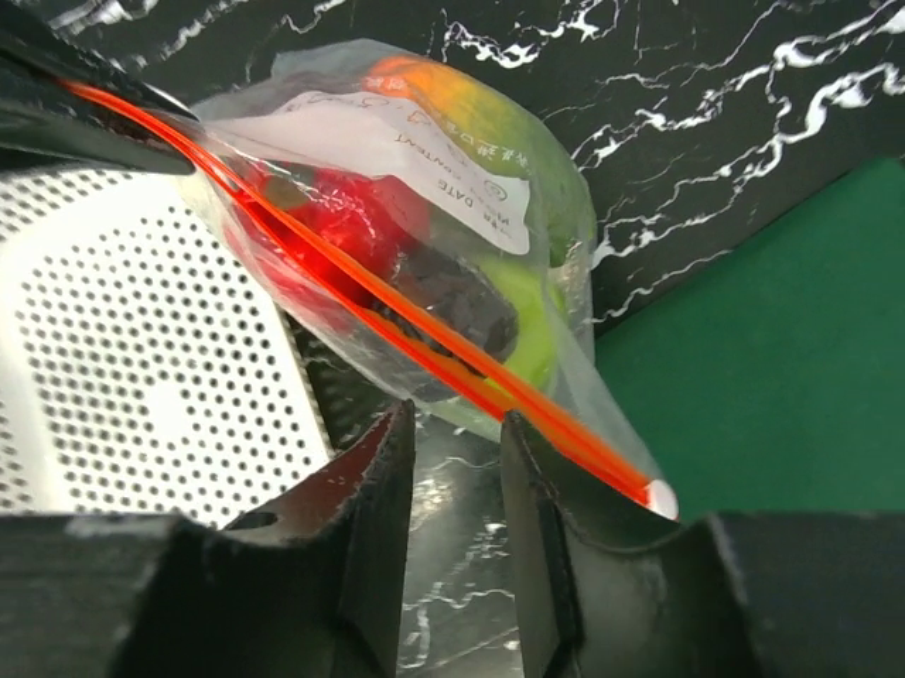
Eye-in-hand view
Determine whether the gripper is lined up with the orange zip strip to a tolerance of 0.4 inches. Yes or no?
No
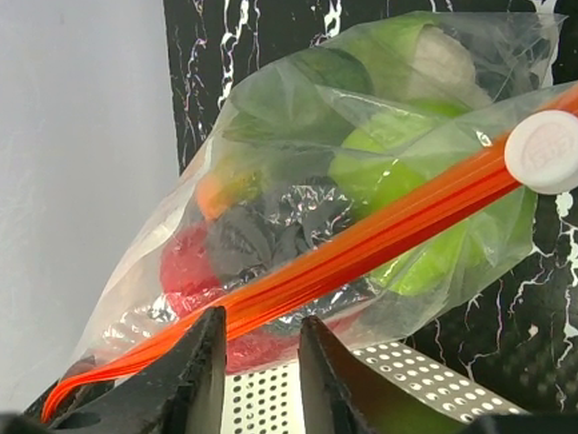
Determine whether the gripper is lined up with the orange zip strip to a tolerance of 1 inch. Yes or no?
No
